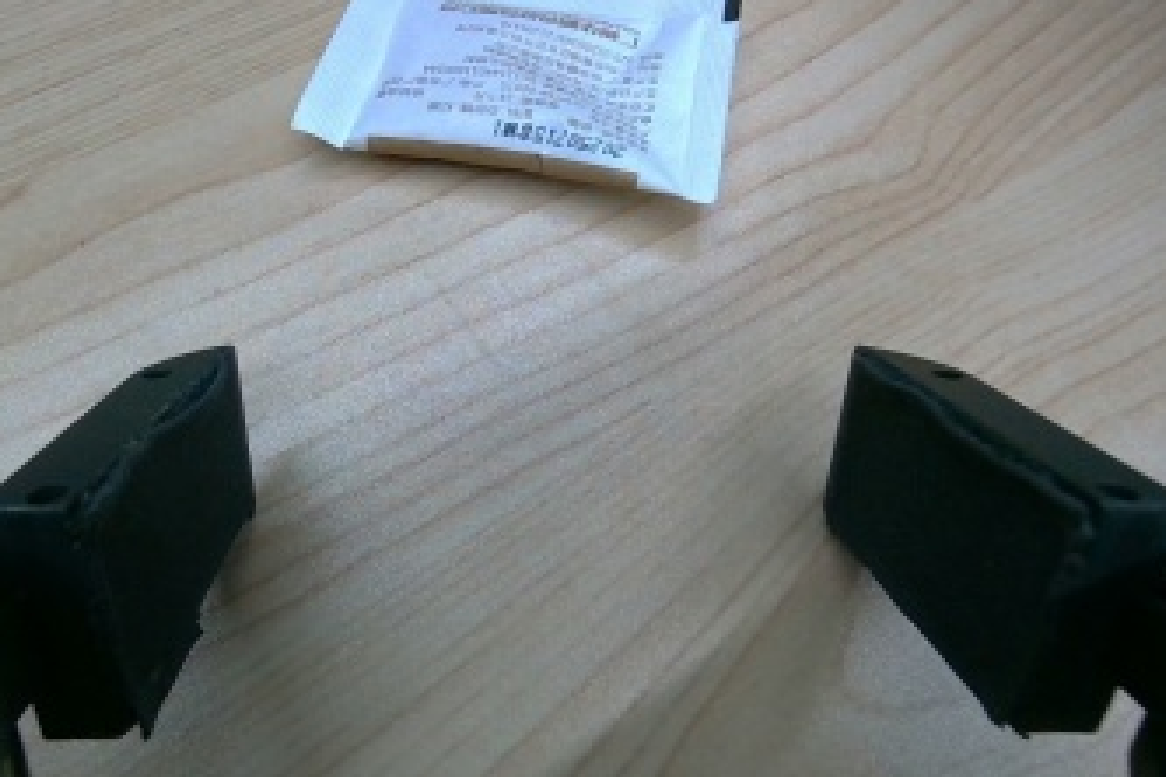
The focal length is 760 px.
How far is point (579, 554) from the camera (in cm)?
10.1
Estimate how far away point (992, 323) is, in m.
0.116
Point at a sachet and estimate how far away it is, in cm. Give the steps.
Position in the image: (537, 82)
Opposite edges: (326, 49), (729, 99)
Size in pixels = √((729 - 326)² + (99 - 49)²) = 406 px
Real size ≈ 7.0 cm
Depth = focal length × real size / size in pixels = 760 × 7.0 / 406 = 13.1 cm
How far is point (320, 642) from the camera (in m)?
0.096
